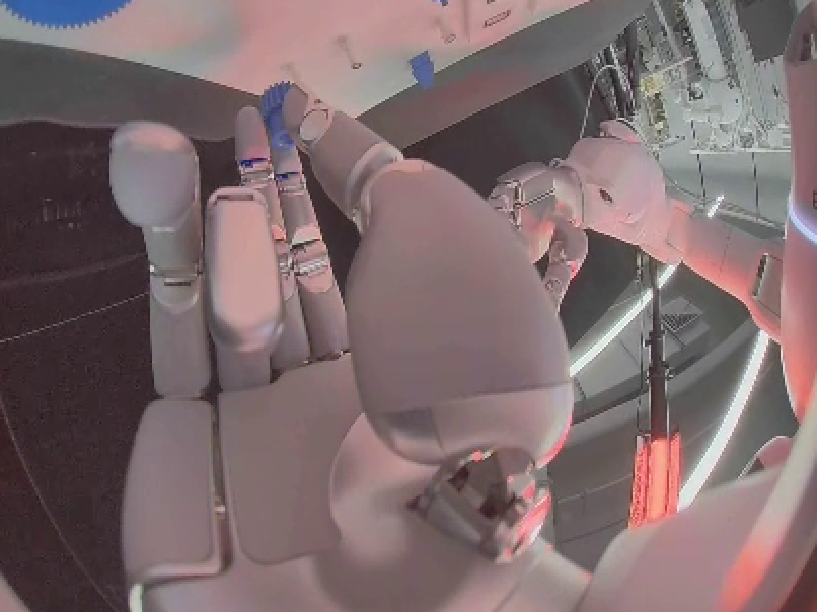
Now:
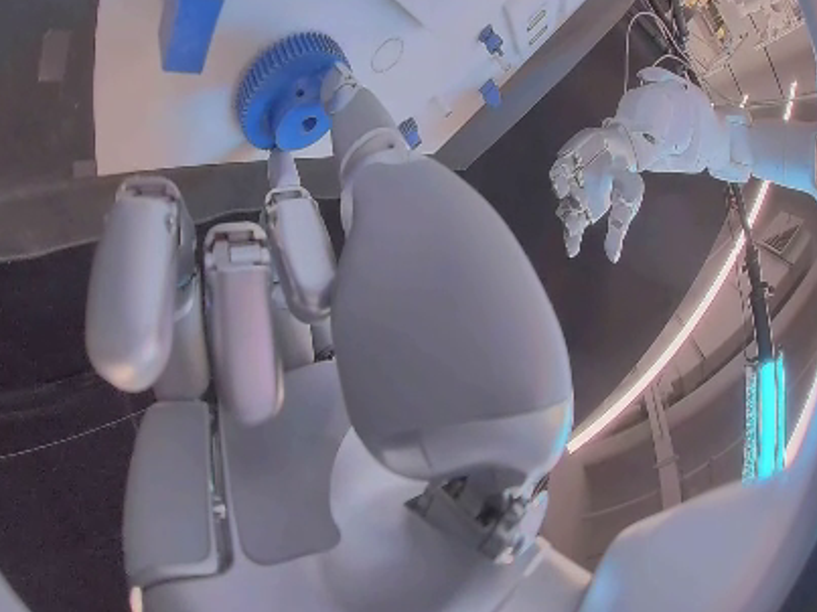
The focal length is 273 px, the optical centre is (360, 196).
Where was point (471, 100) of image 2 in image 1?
[396, 68]
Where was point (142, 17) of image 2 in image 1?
out of view
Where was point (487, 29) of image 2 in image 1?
out of view
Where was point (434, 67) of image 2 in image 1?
out of view
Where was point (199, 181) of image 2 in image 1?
out of view
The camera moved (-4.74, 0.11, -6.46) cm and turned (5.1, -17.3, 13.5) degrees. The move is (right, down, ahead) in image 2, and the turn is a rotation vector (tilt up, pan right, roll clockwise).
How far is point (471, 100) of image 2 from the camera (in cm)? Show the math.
In image 1: (396, 68)
Lens distortion: too large to triangulate
Depth ≈ 30.7 cm
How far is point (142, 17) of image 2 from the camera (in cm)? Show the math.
In image 1: out of view, so can't triangulate
Depth ≈ 6.4 cm
